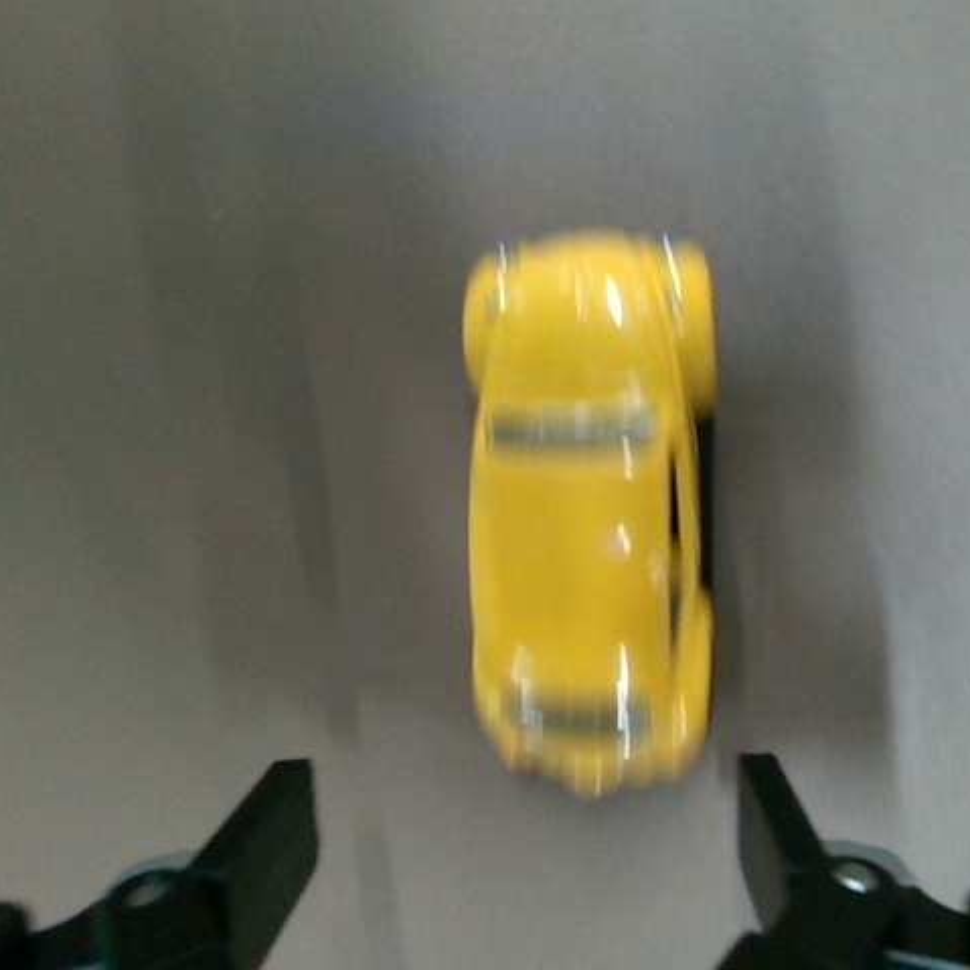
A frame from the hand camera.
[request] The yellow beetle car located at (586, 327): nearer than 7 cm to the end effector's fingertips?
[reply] no
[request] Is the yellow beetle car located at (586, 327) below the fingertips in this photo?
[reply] no
